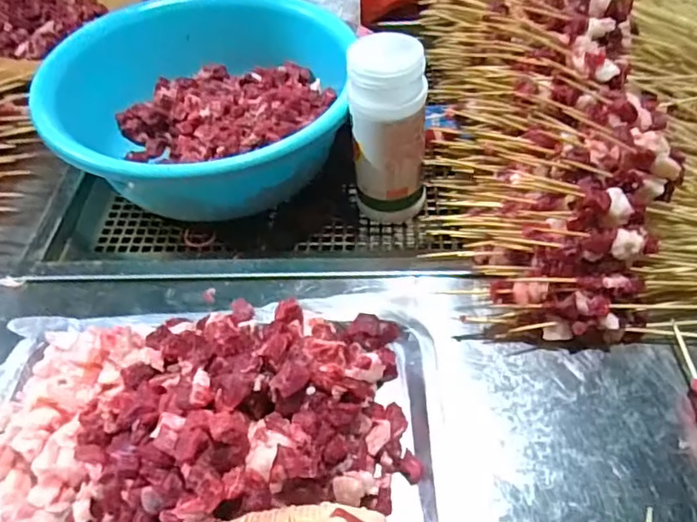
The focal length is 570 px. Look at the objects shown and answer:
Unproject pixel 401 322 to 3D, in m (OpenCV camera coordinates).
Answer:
(0.039, 0.046, 0.420)

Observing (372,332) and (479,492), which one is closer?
(479,492)

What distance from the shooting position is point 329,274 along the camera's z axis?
0.481 meters

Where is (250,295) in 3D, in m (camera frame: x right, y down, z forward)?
(-0.080, 0.028, 0.468)

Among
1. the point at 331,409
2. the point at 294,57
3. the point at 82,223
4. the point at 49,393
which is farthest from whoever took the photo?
the point at 294,57

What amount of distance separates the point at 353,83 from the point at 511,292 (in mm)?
201

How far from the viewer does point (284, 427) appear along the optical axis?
1.085 ft

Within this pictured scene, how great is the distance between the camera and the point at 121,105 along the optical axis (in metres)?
0.619

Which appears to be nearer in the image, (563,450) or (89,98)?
(563,450)

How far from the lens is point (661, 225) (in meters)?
0.428

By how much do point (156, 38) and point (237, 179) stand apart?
22.7 cm

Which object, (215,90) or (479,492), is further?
(215,90)

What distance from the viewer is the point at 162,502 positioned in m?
0.314

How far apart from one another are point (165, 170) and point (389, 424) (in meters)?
0.271

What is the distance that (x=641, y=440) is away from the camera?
36.9 centimetres

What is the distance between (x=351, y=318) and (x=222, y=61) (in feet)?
1.247

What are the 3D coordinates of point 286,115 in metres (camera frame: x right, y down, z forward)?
(-0.060, -0.141, 0.554)

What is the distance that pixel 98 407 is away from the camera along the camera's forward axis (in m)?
0.368

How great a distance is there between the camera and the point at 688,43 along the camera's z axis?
49.6 centimetres

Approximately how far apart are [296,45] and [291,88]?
63 millimetres

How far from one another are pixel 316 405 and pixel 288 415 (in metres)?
0.018

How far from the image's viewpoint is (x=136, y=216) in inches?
22.08

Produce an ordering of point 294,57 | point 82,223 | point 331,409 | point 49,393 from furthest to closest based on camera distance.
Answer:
point 294,57 > point 82,223 > point 49,393 > point 331,409
